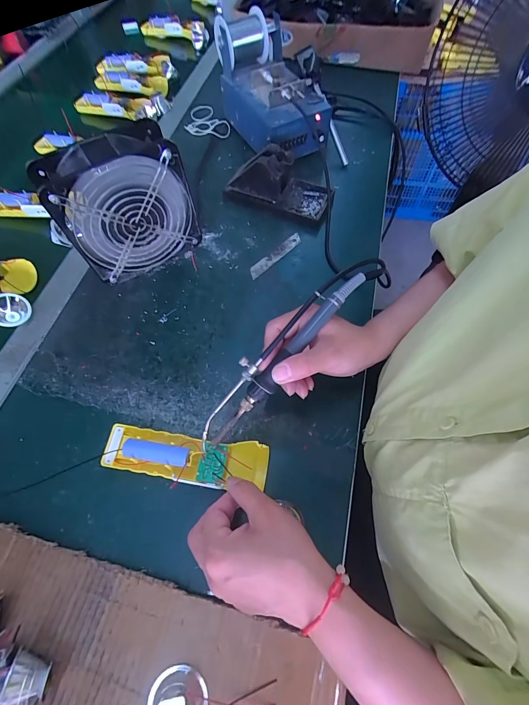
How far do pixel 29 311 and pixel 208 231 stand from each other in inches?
10.27

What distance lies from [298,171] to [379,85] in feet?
1.099

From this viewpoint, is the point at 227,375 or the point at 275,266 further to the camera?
the point at 275,266

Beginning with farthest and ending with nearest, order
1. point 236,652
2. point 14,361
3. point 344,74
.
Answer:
point 344,74 > point 14,361 > point 236,652

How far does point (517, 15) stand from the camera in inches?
14.82

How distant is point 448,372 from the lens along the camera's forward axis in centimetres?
22.8

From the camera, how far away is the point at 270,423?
0.341m

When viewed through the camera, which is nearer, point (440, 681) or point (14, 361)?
point (440, 681)

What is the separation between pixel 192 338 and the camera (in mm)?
385

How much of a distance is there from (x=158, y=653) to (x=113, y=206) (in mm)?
416

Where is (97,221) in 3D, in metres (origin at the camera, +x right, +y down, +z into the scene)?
(-0.182, -0.143, 0.339)

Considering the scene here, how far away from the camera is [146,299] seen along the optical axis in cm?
41.4

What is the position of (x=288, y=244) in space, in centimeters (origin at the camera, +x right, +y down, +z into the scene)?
(3.5, -15.6, 45.3)

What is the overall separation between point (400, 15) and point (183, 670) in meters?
1.134

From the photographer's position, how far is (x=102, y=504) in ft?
1.010

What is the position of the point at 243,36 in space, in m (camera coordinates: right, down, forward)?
(-0.032, -0.476, 0.470)

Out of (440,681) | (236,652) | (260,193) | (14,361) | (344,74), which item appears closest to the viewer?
(440,681)

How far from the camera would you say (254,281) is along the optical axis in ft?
1.394

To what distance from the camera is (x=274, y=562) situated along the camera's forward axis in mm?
211

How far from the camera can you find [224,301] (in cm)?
40.8

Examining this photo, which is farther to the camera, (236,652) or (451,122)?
(451,122)

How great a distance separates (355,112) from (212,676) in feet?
2.556

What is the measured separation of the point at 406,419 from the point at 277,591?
15.6 centimetres
